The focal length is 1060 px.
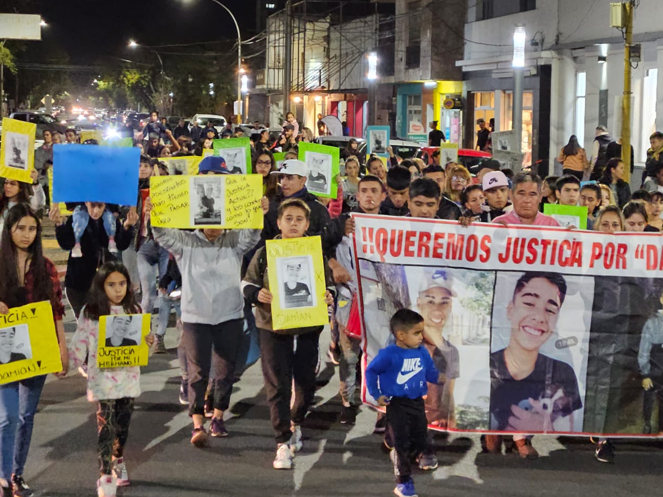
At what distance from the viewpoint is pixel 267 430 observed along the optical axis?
7.63 meters

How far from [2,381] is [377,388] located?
211cm

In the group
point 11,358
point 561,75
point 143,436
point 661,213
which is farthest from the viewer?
point 561,75

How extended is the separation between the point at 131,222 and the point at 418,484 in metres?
3.37

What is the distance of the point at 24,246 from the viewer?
6.27 m

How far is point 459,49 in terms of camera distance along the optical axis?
136 feet

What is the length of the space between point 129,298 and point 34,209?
5127 millimetres

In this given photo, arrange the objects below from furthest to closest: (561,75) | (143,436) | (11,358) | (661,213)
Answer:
(561,75) > (661,213) > (143,436) > (11,358)

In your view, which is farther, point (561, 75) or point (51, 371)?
point (561, 75)

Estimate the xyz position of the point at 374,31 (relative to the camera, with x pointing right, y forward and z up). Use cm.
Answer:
(202, 4935, 1006)

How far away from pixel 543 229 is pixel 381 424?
1849 mm

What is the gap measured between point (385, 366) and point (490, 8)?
33313 millimetres

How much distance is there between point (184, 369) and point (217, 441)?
68cm

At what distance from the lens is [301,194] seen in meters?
8.30

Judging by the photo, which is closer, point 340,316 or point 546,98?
point 340,316

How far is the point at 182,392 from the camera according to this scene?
839cm

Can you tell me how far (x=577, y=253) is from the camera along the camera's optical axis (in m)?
6.92

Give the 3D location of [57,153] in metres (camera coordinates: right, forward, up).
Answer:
(-2.07, 8.09, 0.72)

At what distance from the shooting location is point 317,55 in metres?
61.5

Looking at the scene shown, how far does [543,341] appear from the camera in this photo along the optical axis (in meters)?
6.94

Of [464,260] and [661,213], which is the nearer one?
[464,260]

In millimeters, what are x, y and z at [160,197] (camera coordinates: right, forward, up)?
(-1141, 7129, 341)

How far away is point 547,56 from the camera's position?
106ft
